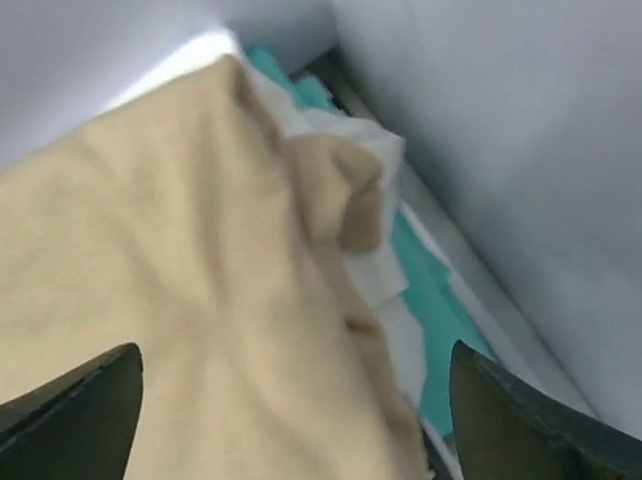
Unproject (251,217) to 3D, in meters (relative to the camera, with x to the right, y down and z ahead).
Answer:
(-0.023, -0.007, 0.205)

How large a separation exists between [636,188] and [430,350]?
12.7 cm

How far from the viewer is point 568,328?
0.822ft

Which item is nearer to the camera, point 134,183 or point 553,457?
point 553,457

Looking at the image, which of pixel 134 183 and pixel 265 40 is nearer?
pixel 134 183

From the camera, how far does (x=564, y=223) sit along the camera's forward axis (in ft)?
0.664

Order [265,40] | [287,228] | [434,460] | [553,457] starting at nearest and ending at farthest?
1. [553,457]
2. [287,228]
3. [434,460]
4. [265,40]

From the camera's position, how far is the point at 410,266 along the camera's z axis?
0.897ft

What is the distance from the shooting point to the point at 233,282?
211 millimetres

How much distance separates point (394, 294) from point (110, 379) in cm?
14.8

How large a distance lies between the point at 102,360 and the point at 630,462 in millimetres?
102

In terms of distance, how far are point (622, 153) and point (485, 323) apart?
0.516 feet

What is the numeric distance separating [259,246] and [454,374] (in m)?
0.090

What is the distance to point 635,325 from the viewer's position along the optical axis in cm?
19.5

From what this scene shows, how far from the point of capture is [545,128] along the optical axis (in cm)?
17.8

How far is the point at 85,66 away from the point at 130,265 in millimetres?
91

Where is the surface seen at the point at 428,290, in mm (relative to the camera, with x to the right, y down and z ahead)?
(48, 23, 271)

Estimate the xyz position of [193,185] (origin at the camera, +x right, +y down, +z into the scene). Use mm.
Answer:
(-43, -18, 203)

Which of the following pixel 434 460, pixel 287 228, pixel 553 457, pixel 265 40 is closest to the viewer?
pixel 553 457

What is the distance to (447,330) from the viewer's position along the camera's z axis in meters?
0.266

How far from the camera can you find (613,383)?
23.8cm

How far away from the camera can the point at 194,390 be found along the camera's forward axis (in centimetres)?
21.0

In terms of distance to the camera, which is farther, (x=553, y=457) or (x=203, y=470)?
(x=203, y=470)
